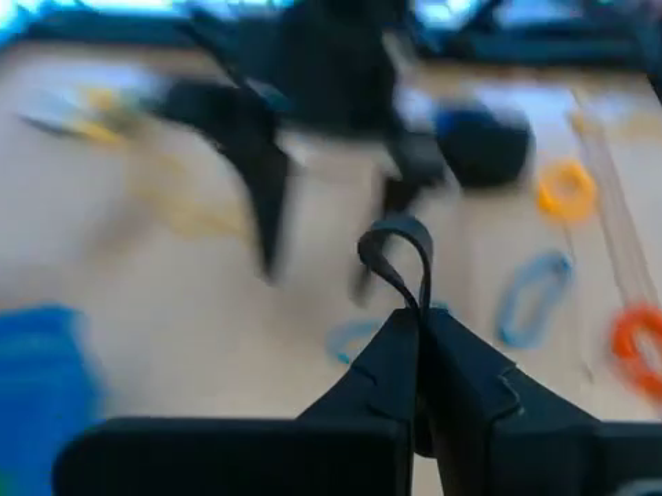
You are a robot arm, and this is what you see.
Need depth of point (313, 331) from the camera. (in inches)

10.8

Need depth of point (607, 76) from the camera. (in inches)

17.7

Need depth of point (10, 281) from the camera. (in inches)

12.7

